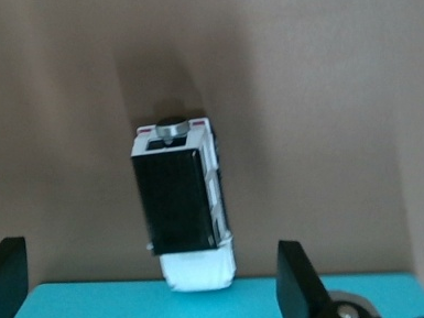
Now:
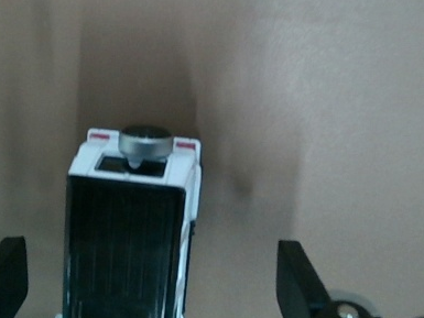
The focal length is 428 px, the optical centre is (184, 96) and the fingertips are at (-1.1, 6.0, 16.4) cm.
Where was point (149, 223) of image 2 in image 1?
[183, 173]
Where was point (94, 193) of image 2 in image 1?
[148, 164]
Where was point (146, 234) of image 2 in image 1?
[183, 179]
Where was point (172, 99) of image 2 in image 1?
[184, 95]
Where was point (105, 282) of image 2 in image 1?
[168, 213]
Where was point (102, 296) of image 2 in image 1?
[169, 221]
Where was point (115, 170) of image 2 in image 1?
[157, 147]
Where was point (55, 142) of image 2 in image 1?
[118, 139]
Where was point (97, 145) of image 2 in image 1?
[144, 136]
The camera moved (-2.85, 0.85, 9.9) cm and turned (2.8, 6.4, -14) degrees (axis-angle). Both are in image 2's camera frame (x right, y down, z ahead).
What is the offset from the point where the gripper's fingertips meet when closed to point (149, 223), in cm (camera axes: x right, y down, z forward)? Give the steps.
Match in image 1: (183, 173)
Lens distortion: small
Without the rotation = (183, 173) rotated by (-2.8, -6.4, 14) degrees = (114, 187)
Disparity in y = 187 − 223 = -36 px
Pixels from centre = 187 − 96 = 91 px
Depth = (focal length × move down − pixels from centre × move ahead) / disparity = (428 × 0.85 − 91 × 9.9) / (-36) = (363.8 − 900.9) / (-36) = -537.1 / (-36) = 14.9 cm
Right of the camera = (x − centre x) × depth / focal length = (149 − 184) × 14.9 / 428 = -1.2 cm
Down from the camera = (y − centre y) × depth / focal length = (223 − 96) × 14.9 / 428 = 4.4 cm
From the fingertips = (right, down, depth) − fingertips = (-1.2, 4.4, 14.9) − (-1.1, 6.0, 16.4) = (-0.1, -1.6, -1.5) cm
Between the fingers? maybe
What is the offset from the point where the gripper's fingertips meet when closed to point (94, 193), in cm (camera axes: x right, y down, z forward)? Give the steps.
Match in image 1: (148, 164)
Lens distortion: small
Without the rotation = (148, 164) rotated by (-2.8, -6.4, 14) degrees = (81, 170)
Disparity in y = 170 − 193 = -23 px
Pixels from centre = 170 − 96 = 74 px
Depth = (focal length × move down − pixels from centre × move ahead) / disparity = (428 × 0.85 − 74 × 9.9) / (-23) = (363.8 − 732.6) / (-23) = -368.8 / (-23) = 16.0 cm
Right of the camera = (x − centre x) × depth / focal length = (94 − 184) × 16.0 / 428 = -3.4 cm
Down from the camera = (y − centre y) × depth / focal length = (193 − 96) × 16.0 / 428 = 3.6 cm
From the fingertips = (right, down, depth) − fingertips = (-3.4, 3.6, 16.0) − (-1.1, 6.0, 16.4) = (-2.3, -2.4, -0.4) cm
Between the fingers? no
